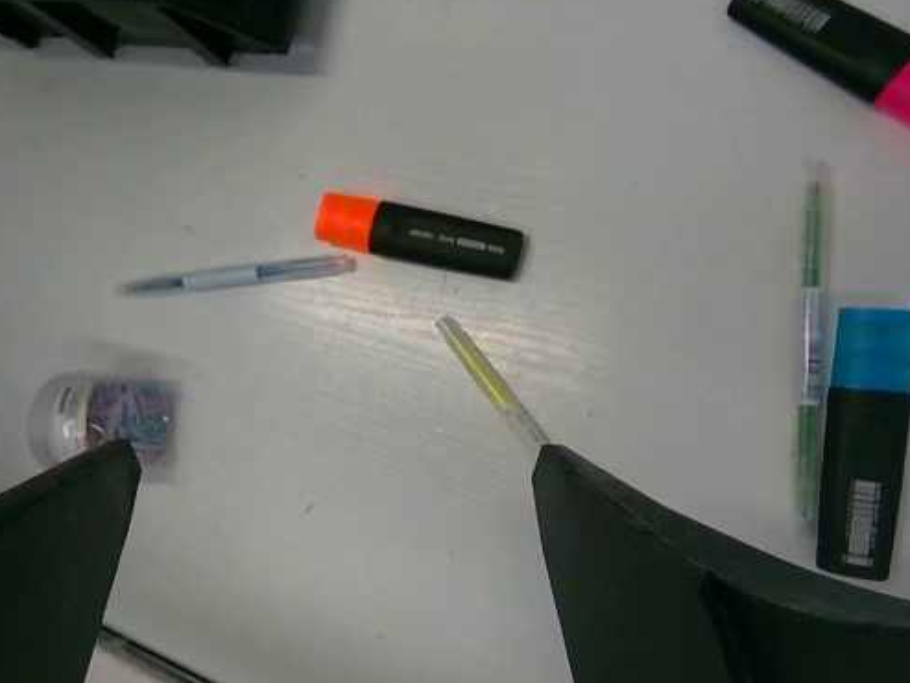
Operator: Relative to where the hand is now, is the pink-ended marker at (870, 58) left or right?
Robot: right
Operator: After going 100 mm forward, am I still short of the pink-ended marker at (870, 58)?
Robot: yep
